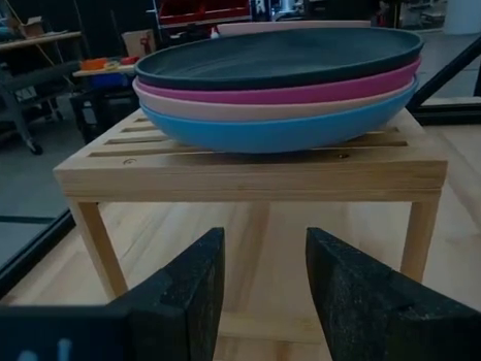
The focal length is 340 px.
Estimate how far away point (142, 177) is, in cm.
22.1
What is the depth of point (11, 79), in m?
3.174
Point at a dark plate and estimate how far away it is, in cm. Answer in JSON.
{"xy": [296, 57], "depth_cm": 27.6}
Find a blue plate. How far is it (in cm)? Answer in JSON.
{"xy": [292, 134], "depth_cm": 17.5}
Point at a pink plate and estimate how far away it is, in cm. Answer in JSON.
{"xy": [358, 88], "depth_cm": 16.2}
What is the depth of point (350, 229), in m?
0.399
